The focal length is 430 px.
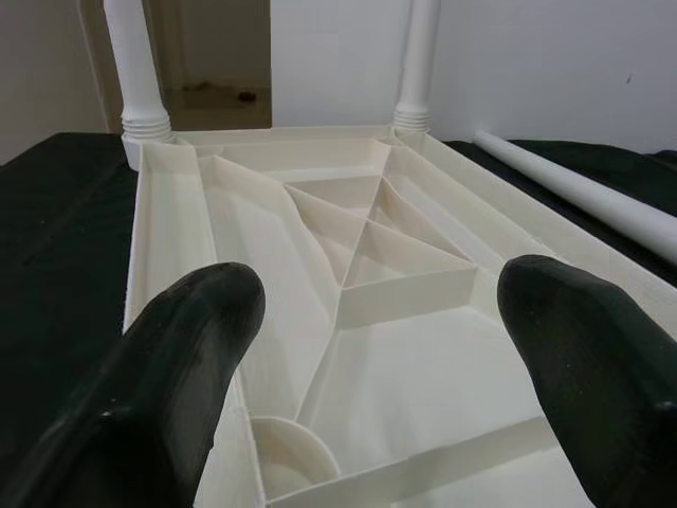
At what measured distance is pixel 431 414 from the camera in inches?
7.97

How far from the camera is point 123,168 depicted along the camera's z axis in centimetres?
43.1

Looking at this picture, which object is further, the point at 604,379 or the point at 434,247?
the point at 434,247

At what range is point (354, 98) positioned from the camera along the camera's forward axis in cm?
57.4

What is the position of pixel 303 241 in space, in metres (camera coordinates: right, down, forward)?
(-0.029, -0.008, 0.314)

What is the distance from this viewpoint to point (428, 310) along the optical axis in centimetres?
28.0

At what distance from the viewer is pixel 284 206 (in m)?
0.364

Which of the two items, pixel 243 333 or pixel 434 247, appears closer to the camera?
pixel 243 333

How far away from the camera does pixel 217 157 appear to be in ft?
1.433

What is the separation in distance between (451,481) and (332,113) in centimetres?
49.7

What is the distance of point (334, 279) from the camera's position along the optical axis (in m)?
0.265

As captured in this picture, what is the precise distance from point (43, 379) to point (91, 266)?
10.0 centimetres

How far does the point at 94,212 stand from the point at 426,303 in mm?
273

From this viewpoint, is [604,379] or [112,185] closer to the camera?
[604,379]

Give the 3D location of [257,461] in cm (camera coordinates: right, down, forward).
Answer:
(-2.9, 7.2, 14.6)

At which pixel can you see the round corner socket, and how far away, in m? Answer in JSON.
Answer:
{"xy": [281, 455], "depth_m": 0.163}

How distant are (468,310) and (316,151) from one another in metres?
0.289

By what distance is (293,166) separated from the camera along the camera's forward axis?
0.490 metres
